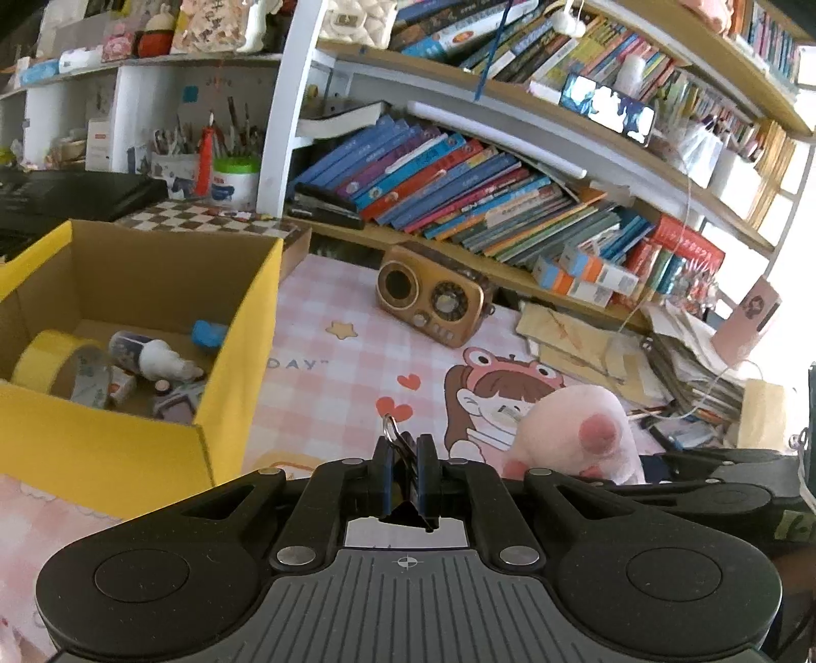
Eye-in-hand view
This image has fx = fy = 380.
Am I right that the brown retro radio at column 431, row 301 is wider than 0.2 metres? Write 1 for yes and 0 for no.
0
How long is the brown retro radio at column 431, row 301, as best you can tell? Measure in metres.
It's about 0.134 metres long.
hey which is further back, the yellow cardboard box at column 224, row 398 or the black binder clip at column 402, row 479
The yellow cardboard box is the more distant one.
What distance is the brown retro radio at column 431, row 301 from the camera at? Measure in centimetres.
43.3 centimetres.
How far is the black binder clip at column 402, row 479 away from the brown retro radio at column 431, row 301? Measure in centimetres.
33.6 centimetres or so.
